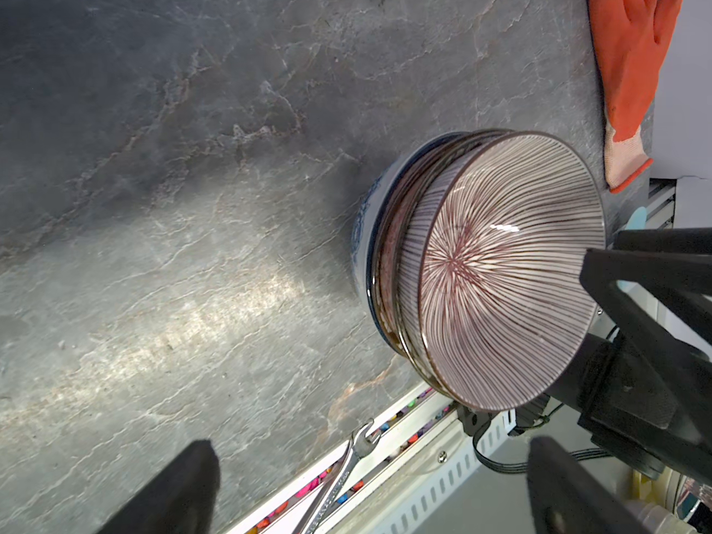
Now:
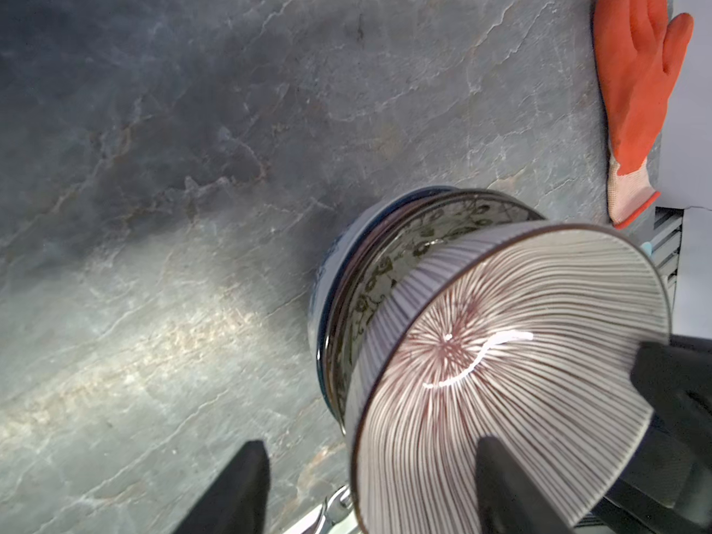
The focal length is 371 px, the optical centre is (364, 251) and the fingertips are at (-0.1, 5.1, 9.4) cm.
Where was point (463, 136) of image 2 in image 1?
[472, 98]
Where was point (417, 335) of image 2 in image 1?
[432, 252]
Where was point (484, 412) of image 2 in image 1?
[485, 312]
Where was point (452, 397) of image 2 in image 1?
[461, 303]
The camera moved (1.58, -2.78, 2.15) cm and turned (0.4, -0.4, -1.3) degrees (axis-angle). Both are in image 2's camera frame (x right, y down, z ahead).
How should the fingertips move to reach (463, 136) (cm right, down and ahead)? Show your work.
In image 1: (472, 98)
Lens distortion: small, but non-square pixels can throw off triangulation
Depth by eye ~ 23.8 cm
Right of the camera ~ 6.4 cm
Down from the camera ~ -6.9 cm
From the fingertips = (right, down, depth) - fingertips = (6.4, -6.9, 23.8) - (-0.1, 5.1, 9.4) = (6.5, -12.0, 14.4) cm
Between the fingers? no
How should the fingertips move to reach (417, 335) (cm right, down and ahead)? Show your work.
In image 1: (432, 252)
Lens distortion: small
Without the rotation = (432, 252) rotated by (-0.4, 0.4, 1.3) degrees = (435, 256)
Disparity in y = 256 - 335 = -79 px
Pixels from centre = 256 - 251 = 5 px
Depth = (focal length * move down - pixels from centre * move ahead) / disparity = (371 * (-2.78) - 5 * 2.15) / (-79) = (-1031.38 - 10.75) / (-79) = -1042.13 / (-79) = 13.2 cm
Right of the camera ~ 1.9 cm
Down from the camera ~ 2.8 cm
From the fingertips = (right, down, depth) - fingertips = (1.9, 2.8, 13.2) - (-0.1, 5.1, 9.4) = (2.0, -2.3, 3.8) cm
Between the fingers? no
